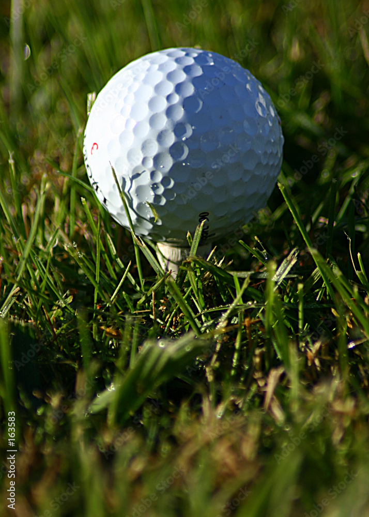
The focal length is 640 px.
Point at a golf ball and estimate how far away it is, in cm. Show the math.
Position in the image: (183, 144)
Endpoints: (83, 142), (282, 146)
Span in the image = sqrt((282 - 83)**2 + (146 - 142)**2) = 199 px
Real span ~ 4.3 cm
Depth = focal length * real span / span in the image = 640 * 4.3 / 199 = 13.8 cm
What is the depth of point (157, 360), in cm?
11.3
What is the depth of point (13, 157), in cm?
17.9
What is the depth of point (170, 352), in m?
0.113
